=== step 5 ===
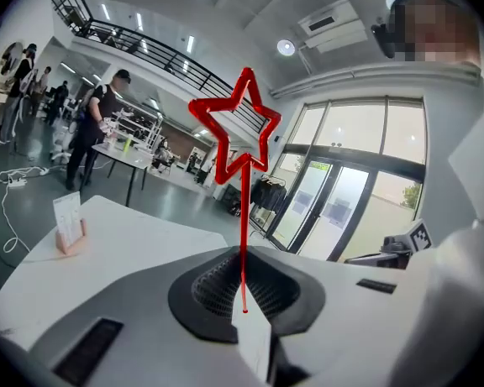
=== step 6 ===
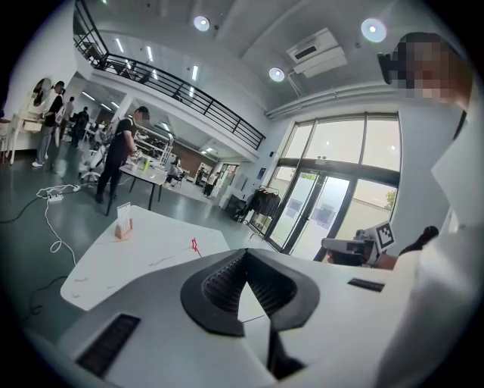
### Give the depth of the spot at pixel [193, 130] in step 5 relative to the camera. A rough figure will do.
5.5 metres

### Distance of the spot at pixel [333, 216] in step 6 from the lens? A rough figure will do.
2.1 metres

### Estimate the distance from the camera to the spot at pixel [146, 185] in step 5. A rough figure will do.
2.6 metres

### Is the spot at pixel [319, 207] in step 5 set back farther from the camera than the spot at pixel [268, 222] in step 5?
no

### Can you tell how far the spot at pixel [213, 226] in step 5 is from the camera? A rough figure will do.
2.6 metres

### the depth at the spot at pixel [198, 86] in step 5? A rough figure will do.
3.1 metres

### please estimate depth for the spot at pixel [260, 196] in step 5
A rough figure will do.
3.1 metres

